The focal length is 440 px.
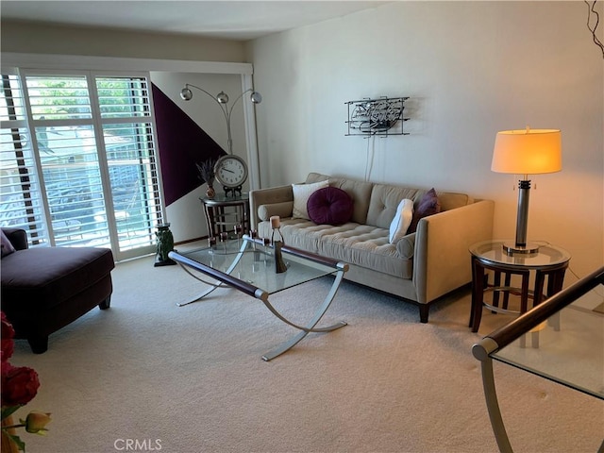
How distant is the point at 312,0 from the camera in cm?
355

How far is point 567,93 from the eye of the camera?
286 cm

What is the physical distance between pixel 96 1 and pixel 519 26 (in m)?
3.05

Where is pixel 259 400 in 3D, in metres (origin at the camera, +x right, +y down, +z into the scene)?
(-0.22, 0.89, 2.23)

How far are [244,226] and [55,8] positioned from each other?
2.59m

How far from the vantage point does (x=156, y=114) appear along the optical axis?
4773 mm

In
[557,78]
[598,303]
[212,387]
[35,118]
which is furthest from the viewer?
[35,118]

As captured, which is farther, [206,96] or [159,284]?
[206,96]

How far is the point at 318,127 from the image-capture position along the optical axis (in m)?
4.66

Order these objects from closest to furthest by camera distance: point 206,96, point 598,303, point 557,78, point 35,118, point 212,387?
point 598,303 → point 212,387 → point 557,78 → point 35,118 → point 206,96

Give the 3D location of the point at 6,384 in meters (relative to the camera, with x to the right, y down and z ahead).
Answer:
(-0.57, 0.31, 0.85)

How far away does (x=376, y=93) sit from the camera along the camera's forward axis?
4.02 metres

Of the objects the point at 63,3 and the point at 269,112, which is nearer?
the point at 63,3

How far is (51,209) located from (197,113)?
1.90m

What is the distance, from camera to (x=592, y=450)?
182 cm

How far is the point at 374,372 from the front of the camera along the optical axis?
2.43 m

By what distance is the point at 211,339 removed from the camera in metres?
2.89

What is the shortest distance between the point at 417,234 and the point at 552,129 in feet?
3.87

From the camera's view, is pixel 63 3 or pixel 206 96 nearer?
pixel 63 3

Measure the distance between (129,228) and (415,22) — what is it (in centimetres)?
341

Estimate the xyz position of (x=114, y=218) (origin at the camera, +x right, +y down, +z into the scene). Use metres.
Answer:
(-1.93, -0.08, 4.51)

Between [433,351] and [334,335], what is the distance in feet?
2.06

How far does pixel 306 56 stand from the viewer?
461cm
